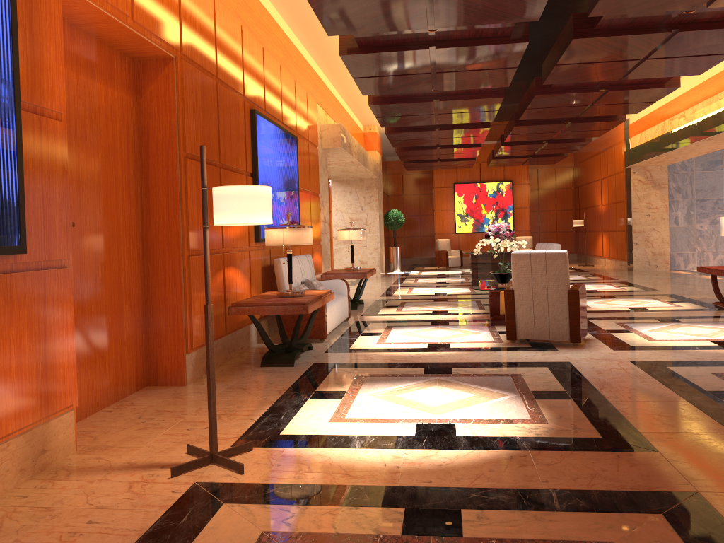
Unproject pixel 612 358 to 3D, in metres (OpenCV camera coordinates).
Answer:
(2.23, 1.00, 5.57)

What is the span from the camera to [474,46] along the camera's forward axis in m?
7.14

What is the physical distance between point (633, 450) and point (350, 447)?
58.9 inches

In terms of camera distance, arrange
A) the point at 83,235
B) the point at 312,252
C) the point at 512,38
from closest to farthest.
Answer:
the point at 83,235, the point at 512,38, the point at 312,252

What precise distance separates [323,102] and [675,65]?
18.8 ft

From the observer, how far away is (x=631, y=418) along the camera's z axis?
3820 millimetres

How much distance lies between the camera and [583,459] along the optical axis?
316 cm

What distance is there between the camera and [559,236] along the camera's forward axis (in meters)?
23.3

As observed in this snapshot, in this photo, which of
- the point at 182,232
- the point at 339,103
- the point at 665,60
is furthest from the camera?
the point at 339,103

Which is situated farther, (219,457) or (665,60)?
(665,60)

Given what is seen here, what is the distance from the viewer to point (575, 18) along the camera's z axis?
6.98 m

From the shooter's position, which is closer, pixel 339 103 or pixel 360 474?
pixel 360 474

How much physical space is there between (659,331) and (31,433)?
20.5 ft

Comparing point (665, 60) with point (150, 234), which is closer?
point (150, 234)

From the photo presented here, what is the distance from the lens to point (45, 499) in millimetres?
2880

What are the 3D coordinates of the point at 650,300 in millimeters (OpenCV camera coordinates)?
(4563, 850, 9921)

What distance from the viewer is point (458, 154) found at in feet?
55.7

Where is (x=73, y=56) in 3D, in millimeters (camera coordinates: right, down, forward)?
(-1930, -1275, 4198)

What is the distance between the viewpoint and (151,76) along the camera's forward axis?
5030 millimetres

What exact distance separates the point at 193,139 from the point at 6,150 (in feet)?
7.83

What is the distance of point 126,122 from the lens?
16.0ft

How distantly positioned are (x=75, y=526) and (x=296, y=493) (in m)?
0.93

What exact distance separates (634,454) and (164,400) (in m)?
3.18
